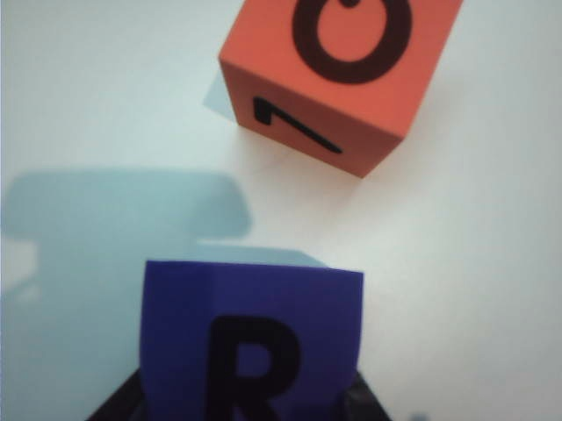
Between point (187, 348) and point (72, 133), the one that comes first in depth is point (187, 348).
Between point (468, 242) and the orange block seen at (337, 74), the one that comes first in depth is the orange block seen at (337, 74).
Between point (276, 16) and point (8, 263), the one that comes first in depth is point (276, 16).
The direct distance between point (468, 242) and the orange block seen at (337, 74) works out to 0.084m.
The depth of point (78, 173) is 0.143m.
The distance between the lens and point (3, 308) is 0.137m.
